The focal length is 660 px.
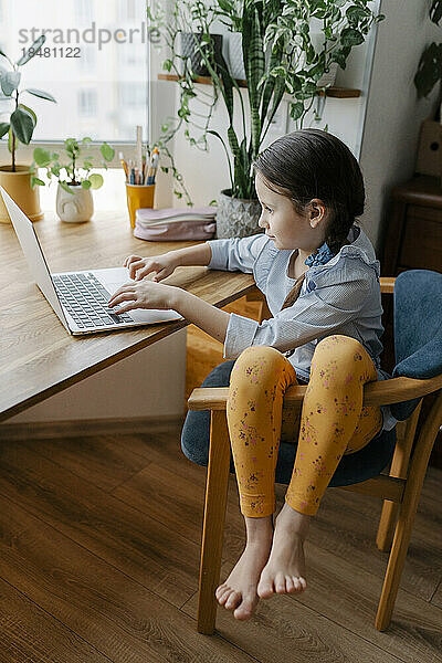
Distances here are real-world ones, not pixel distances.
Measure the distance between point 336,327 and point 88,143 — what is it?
1127 millimetres

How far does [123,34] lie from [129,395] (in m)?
1.15

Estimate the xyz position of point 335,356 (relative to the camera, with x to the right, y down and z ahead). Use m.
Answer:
(0.21, 0.05, 1.19)

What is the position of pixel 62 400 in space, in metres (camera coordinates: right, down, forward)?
(-0.53, 0.23, 2.21)

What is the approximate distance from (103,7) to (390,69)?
0.85 meters

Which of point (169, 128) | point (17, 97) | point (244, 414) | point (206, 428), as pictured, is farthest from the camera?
point (169, 128)

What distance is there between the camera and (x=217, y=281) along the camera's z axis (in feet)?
5.26

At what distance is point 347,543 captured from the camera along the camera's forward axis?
6.07 ft

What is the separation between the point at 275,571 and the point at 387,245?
116cm

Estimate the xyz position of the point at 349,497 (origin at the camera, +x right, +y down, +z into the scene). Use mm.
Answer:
(396, 511, 2021)

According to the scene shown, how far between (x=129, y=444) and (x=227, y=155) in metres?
1.00

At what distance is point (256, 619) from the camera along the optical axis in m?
1.61

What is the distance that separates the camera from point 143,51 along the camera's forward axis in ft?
6.61

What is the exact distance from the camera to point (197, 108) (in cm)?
207

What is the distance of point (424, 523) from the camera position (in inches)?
76.3

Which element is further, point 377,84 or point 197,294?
point 377,84

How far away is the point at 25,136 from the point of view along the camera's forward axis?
177 cm

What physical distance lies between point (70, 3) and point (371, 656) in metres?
1.91

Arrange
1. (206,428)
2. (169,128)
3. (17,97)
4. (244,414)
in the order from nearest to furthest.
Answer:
1. (244,414)
2. (206,428)
3. (17,97)
4. (169,128)

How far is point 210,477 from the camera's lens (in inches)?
53.8

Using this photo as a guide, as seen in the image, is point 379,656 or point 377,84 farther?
point 377,84

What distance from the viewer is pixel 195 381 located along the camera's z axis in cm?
227
